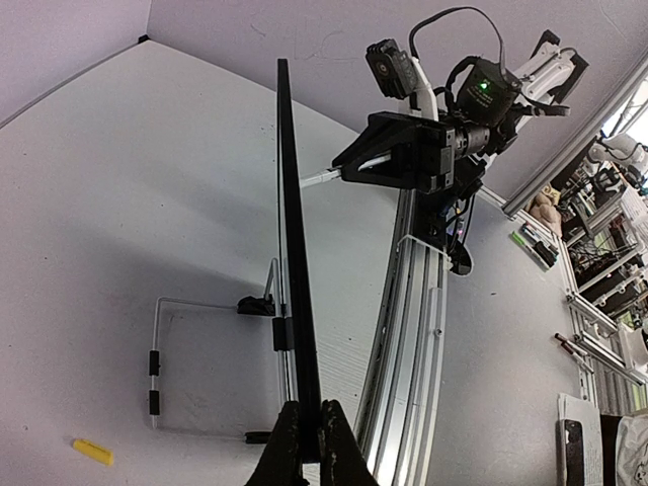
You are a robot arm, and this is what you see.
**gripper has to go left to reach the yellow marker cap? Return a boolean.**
True

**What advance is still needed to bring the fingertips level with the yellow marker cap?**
6.8 centimeters

